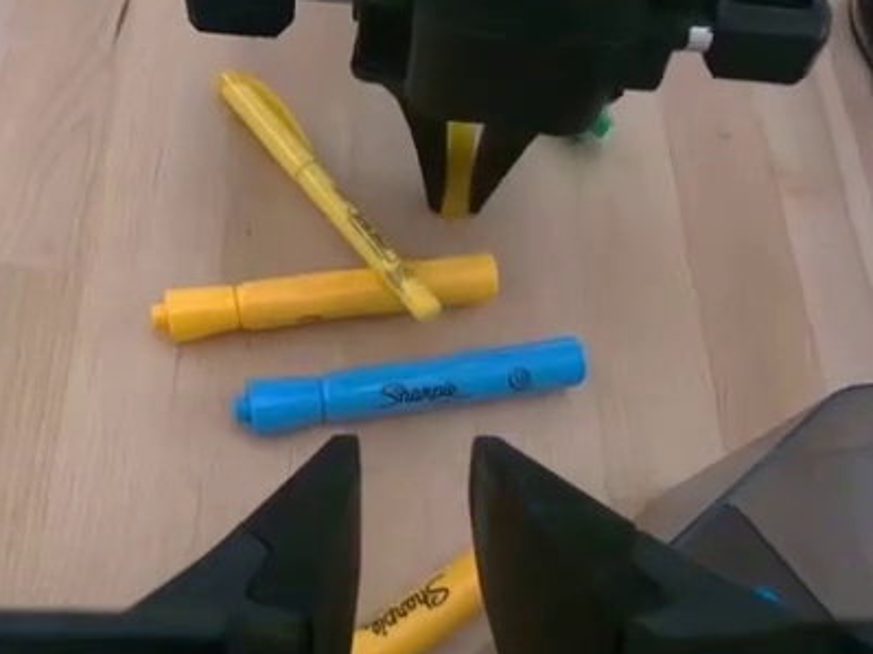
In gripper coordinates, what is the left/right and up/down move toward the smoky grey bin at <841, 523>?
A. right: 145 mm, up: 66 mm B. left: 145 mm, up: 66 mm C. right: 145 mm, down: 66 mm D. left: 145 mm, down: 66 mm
C
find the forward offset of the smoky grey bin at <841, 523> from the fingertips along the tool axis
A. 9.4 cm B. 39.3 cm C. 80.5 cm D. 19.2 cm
A
